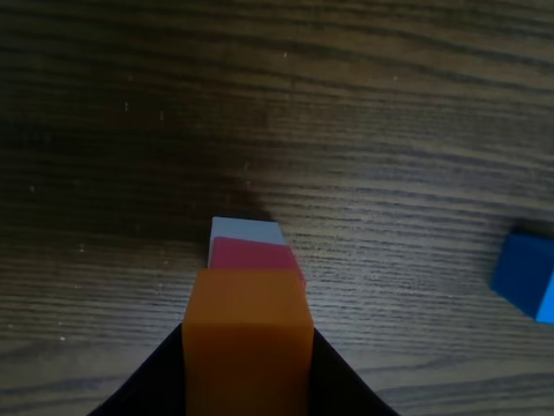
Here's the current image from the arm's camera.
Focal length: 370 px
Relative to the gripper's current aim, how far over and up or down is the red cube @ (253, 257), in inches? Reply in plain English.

0.1 inches to the right and 0.5 inches up in the gripper's frame.

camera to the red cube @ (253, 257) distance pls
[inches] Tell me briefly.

Around 4.5 inches.

